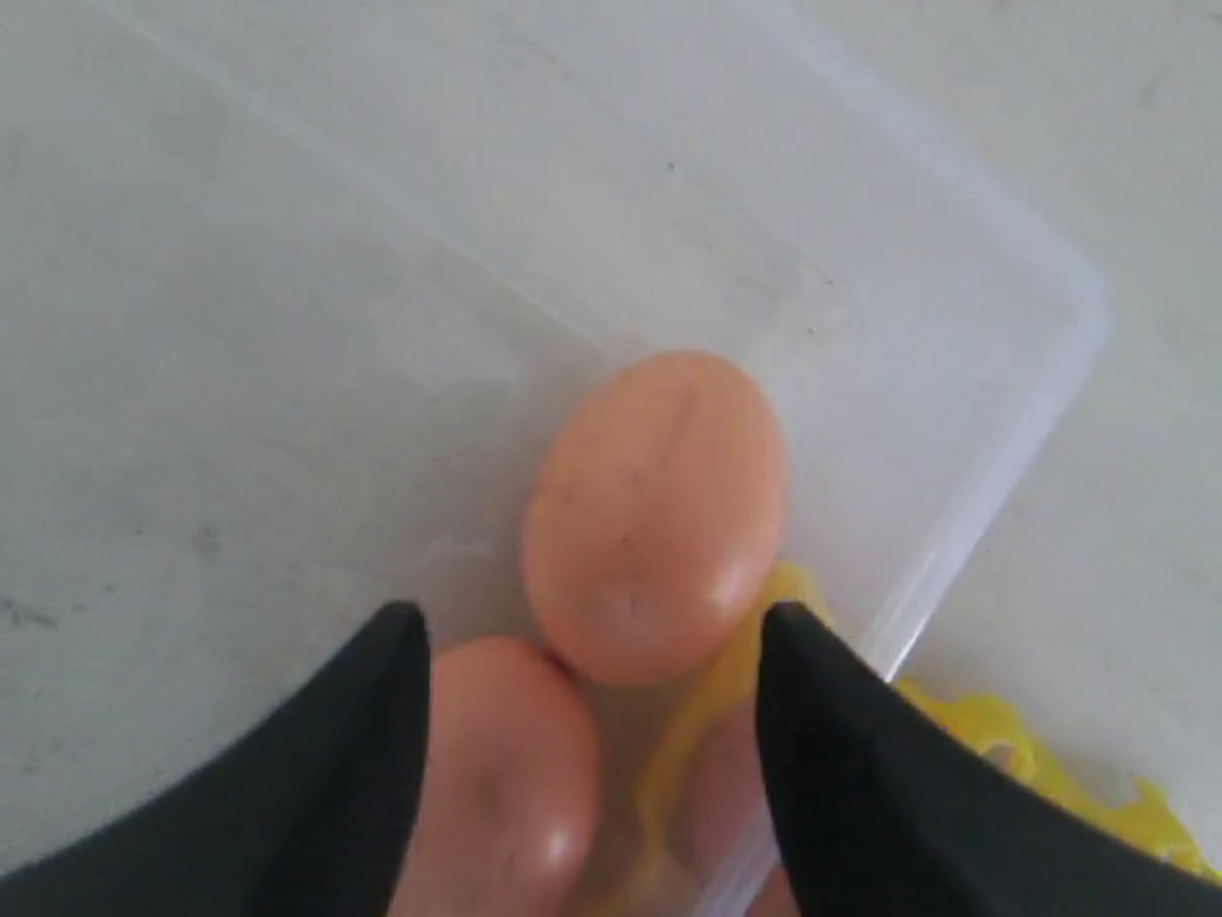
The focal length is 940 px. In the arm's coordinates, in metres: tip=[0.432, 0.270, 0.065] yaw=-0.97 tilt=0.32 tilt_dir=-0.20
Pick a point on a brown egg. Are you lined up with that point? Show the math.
Brown egg: at (655, 516)
Going straight down, the gripper lands at: (559, 596)
Offset right in the picture ≈ 0.014 m
Offset up in the picture ≈ 0.013 m
Picture right, in the arm's axes = (cos(yaw), sin(yaw)) = (cos(-0.97), sin(-0.97)) = (0.565, -0.825)
Picture up, in the arm's axes = (-sin(yaw), cos(yaw)) = (0.825, 0.565)
Move = offset right × picture right + offset up × picture up = 0.014 × (0.565, -0.825) + 0.013 × (0.825, 0.565) = (0.019, -0.004) m
New position = tip + move = (0.432, 0.270) + (0.019, -0.004) = (0.451, 0.266) m
Distance to move = √(0.019² + (-0.004)²) = 0.019 m
Lined up (within 0.02 m)? 0.019 < 0.02, so yes
